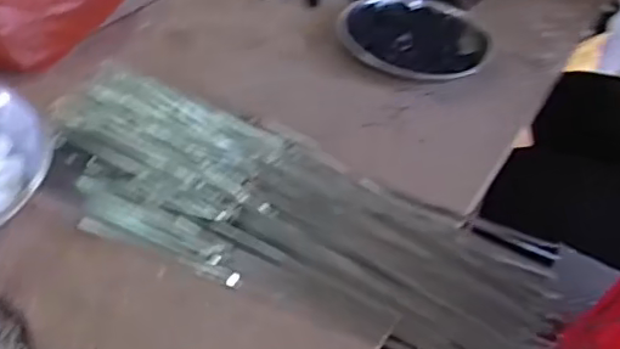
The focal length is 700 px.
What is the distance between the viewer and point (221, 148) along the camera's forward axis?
62.4cm

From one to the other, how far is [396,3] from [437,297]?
46.1 centimetres

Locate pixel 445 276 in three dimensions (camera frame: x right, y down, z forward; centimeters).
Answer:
(11.0, 8.3, 59.8)

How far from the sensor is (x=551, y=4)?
3.265ft

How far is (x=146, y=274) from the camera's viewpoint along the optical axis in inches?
21.82

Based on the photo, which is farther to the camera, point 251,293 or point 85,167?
point 85,167

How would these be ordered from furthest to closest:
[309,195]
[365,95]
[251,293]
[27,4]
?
[365,95]
[27,4]
[309,195]
[251,293]

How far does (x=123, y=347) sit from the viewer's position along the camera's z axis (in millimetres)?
501

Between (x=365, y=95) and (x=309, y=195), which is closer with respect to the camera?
(x=309, y=195)

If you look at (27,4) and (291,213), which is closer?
(291,213)

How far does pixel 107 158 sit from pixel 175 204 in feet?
0.270

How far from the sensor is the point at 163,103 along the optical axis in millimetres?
652

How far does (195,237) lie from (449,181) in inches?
11.89

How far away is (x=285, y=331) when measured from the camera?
1.772 feet

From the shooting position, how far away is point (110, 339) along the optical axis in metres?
0.502

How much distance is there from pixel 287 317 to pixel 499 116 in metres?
0.378

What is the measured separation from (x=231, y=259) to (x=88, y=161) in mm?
168

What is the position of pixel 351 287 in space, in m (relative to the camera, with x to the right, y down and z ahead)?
(0.032, 0.089, 0.572)

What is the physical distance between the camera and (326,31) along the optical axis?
91.0 centimetres

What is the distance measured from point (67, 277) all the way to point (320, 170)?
0.822ft

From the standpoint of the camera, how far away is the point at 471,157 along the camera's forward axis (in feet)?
2.496

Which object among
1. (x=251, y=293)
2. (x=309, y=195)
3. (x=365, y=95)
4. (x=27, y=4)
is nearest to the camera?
(x=251, y=293)

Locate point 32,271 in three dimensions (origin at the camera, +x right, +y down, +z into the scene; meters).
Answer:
(-0.216, 0.076, 0.533)
